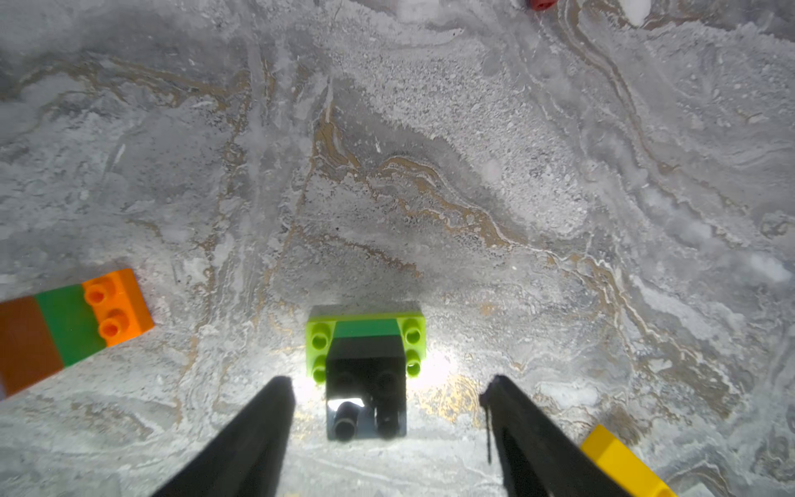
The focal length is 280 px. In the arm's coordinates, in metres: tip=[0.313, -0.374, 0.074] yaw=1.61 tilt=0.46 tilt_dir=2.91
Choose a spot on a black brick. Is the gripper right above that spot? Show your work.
Black brick: pixel (366, 374)
Spot straight below the gripper: (386, 366)
Error right in the image: about -0.008 m
Error up in the image: about -0.003 m
Image right, in the arm's axes = (cos(yaw), sin(yaw)) = (cos(1.61), sin(1.61)) = (-0.039, 0.999)
Image up, in the arm's axes = (-sin(yaw), cos(yaw)) = (-0.999, -0.039)
Move = error right * image right + error up * image up = -0.008 * (-0.039, 0.999) + (-0.003) * (-0.999, -0.039) = (0.003, -0.008) m
Goal = tip + move = (0.313, -0.374) + (0.003, -0.008) = (0.316, -0.382) m
Length of the move = sqrt(0.003^2 + (-0.008)^2) = 0.009 m
Lined up (within 0.02 m)? 0.009 < 0.02, so yes
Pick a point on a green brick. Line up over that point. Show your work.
Green brick: pixel (366, 329)
Spot straight below the gripper: (386, 366)
Error right in the image: about -0.008 m
Error up in the image: about 0.005 m
Image right, in the arm's axes = (cos(yaw), sin(yaw)) = (cos(1.61), sin(1.61)) = (-0.039, 0.999)
Image up, in the arm's axes = (-sin(yaw), cos(yaw)) = (-0.999, -0.039)
Move = error right * image right + error up * image up = -0.008 * (-0.039, 0.999) + 0.005 * (-0.999, -0.039) = (-0.005, -0.008) m
Goal = tip + move = (0.313, -0.374) + (-0.005, -0.008) = (0.308, -0.382) m
Length of the move = sqrt((-0.005)^2 + (-0.008)^2) = 0.009 m
Lined up already (within 0.02 m)? 0.009 < 0.02, so yes
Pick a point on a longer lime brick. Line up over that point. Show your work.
Longer lime brick: pixel (319, 344)
Spot straight below the gripper: (386, 366)
Error right in the image: about -0.031 m
Error up in the image: about -0.002 m
Image right, in the arm's axes = (cos(yaw), sin(yaw)) = (cos(1.61), sin(1.61)) = (-0.039, 0.999)
Image up, in the arm's axes = (-sin(yaw), cos(yaw)) = (-0.999, -0.039)
Move = error right * image right + error up * image up = -0.031 * (-0.039, 0.999) + (-0.002) * (-0.999, -0.039) = (0.003, -0.031) m
Goal = tip + move = (0.313, -0.374) + (0.003, -0.031) = (0.316, -0.405) m
Length of the move = sqrt(0.003^2 + (-0.031)^2) = 0.031 m
Lined up already (within 0.02 m)? 0.031 >= 0.02, so no
